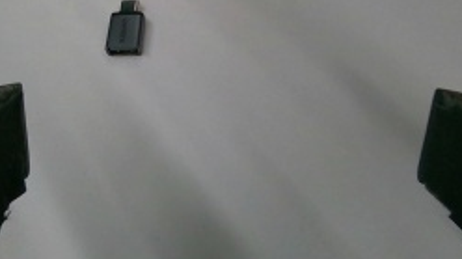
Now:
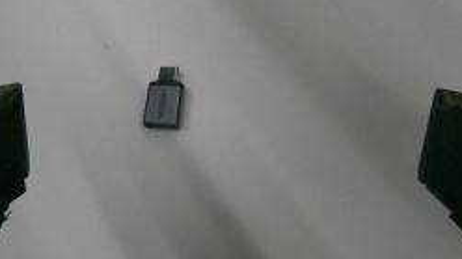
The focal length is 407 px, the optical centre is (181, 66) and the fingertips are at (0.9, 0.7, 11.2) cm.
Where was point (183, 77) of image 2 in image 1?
[144, 9]
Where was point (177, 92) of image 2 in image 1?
[138, 19]
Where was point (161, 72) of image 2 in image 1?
[122, 5]
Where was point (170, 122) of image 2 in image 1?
[131, 46]
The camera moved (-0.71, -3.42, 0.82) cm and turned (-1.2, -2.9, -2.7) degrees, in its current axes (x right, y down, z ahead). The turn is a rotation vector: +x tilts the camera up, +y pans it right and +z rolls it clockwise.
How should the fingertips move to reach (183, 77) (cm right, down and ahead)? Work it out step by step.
In image 1: (144, 9)
Lens distortion: small
Corrected for the turn = (144, 9) rotated by (1.2, 2.9, 2.7) degrees = (168, -1)
Disparity in y = -1 - 77 = -78 px
Pixels from centre = -1 - 66 = -67 px
Depth = (focal length * move down - pixels from centre * move ahead) / disparity = (407 * (-3.42) - (-67) * 0.82) / (-78) = (-1391.94 - (-54.94)) / (-78) = -1337 / (-78) = 17.1 cm
Right of the camera = (x - centre x) * depth / focal length = (183 - 181) * 17.1 / 407 = 0.1 cm
Down from the camera = (y - centre y) * depth / focal length = (77 - 66) * 17.1 / 407 = 0.5 cm
Offset = (right, down, depth) - fingertips = (0.1, 0.5, 17.1) - (0.9, 0.7, 11.2) = (-0.8, -0.2, 5.9) cm
Is that point where the fingertips would close? no
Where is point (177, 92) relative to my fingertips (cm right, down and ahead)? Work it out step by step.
In image 1: (138, 19)
Lens distortion: small
Corrected for the turn = (138, 19) rotated by (1.2, 2.9, 2.7) degrees = (161, 9)
Disparity in y = 9 - 92 = -83 px
Pixels from centre = 9 - 66 = -57 px
Depth = (focal length * move down - pixels from centre * move ahead) / disparity = (407 * (-3.42) - (-57) * 0.82) / (-83) = (-1391.94 - (-46.74)) / (-83) = -1345.2 / (-83) = 16.2 cm
Right of the camera = (x - centre x) * depth / focal length = (177 - 181) * 16.2 / 407 = -0.2 cm
Down from the camera = (y - centre y) * depth / focal length = (92 - 66) * 16.2 / 407 = 1.0 cm
Offset = (right, down, depth) - fingertips = (-0.2, 1.0, 16.2) - (0.9, 0.7, 11.2) = (-1.1, 0.3, 5.0) cm
Is that point where the fingertips would close? no
